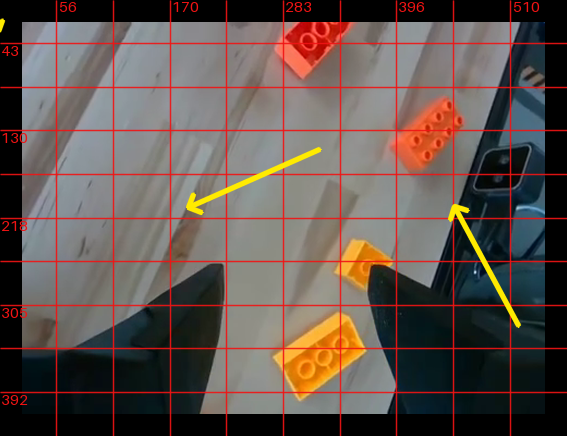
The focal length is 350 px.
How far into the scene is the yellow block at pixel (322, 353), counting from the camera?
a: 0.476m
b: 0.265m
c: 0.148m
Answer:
b
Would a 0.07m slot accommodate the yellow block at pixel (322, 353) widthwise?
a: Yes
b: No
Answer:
a
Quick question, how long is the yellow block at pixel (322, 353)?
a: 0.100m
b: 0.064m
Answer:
b
